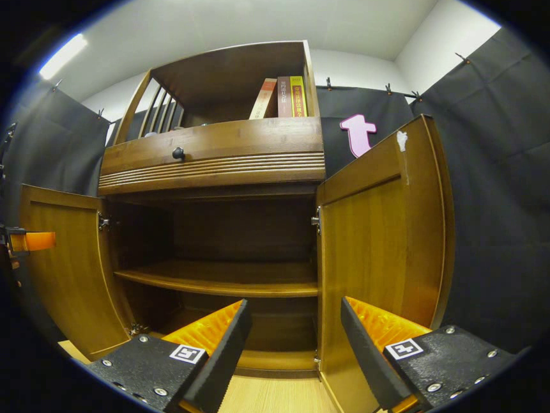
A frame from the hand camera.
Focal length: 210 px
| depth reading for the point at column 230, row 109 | 877mm |
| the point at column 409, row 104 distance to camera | 1039mm |
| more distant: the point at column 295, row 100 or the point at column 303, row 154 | The point at column 295, row 100 |
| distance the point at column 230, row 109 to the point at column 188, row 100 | 226mm |
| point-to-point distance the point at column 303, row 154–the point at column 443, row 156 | 301mm |
